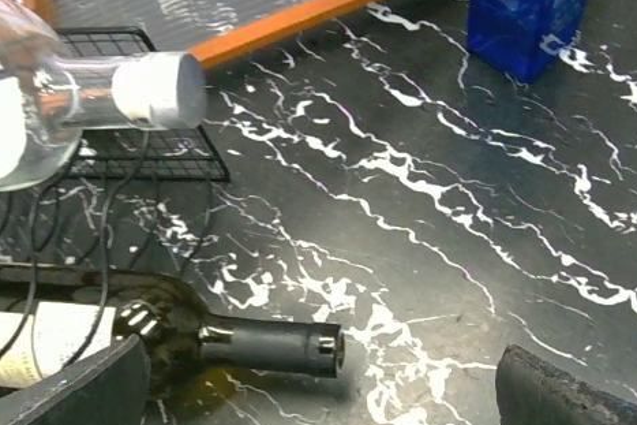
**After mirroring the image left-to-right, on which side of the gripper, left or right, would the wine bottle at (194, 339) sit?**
right

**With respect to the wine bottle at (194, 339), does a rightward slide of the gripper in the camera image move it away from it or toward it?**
away from it

